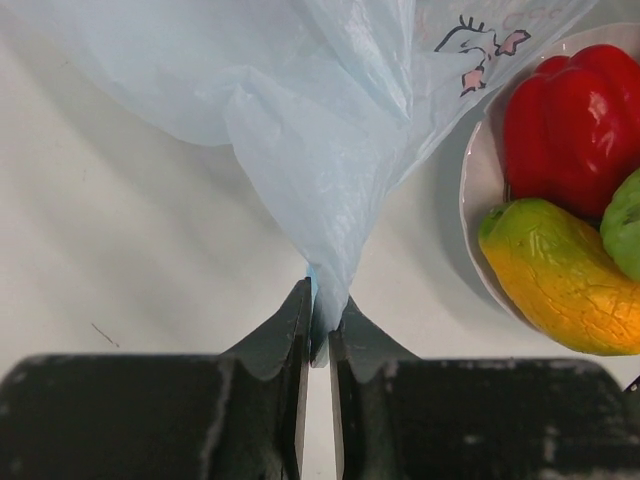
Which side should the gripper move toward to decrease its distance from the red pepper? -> Right.
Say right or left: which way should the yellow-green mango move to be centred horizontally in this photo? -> Left.
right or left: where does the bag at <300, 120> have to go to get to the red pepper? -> Right.
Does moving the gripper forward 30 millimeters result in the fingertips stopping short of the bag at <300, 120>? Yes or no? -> Yes.
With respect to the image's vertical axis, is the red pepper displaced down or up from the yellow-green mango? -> Up.
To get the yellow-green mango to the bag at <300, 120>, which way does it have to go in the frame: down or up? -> Up.
